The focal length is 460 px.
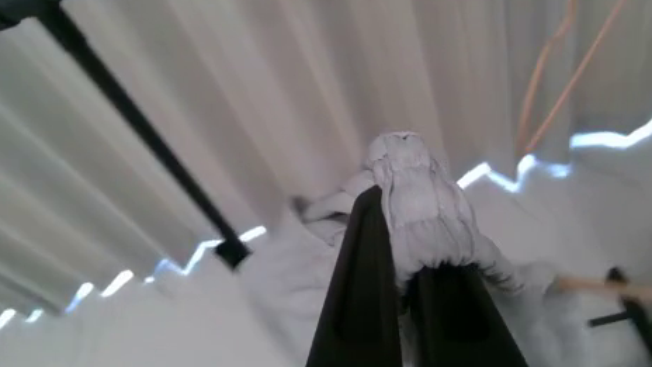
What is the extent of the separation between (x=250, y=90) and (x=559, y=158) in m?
0.98

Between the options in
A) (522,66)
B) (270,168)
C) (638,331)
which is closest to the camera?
(638,331)

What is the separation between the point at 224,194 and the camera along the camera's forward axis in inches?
58.74

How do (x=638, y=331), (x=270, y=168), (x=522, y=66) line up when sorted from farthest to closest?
1. (x=270, y=168)
2. (x=522, y=66)
3. (x=638, y=331)

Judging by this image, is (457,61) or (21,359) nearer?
(457,61)

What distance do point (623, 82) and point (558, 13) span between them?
0.36m

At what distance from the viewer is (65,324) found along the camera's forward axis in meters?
1.70

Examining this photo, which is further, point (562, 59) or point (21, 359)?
point (21, 359)

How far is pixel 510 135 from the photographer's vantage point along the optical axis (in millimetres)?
1346

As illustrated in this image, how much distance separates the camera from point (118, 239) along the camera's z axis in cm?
158.7

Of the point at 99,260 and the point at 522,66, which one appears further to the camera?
the point at 99,260

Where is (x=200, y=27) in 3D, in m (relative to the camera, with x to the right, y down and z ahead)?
(-0.294, -0.367, 1.117)

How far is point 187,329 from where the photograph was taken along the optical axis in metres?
1.51

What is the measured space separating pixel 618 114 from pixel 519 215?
1.407 ft

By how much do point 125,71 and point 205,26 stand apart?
0.23m

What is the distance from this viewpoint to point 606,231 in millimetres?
1256

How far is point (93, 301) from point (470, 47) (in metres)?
1.58

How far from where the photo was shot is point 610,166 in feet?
4.56

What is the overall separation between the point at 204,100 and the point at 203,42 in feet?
0.53

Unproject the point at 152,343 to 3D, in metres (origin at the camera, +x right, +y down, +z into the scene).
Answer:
(-0.576, 0.538, 1.519)

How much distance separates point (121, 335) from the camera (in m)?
1.58

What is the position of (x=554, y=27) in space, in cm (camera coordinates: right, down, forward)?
(57.0, -38.7, 111.5)

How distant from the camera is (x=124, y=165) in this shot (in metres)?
1.40
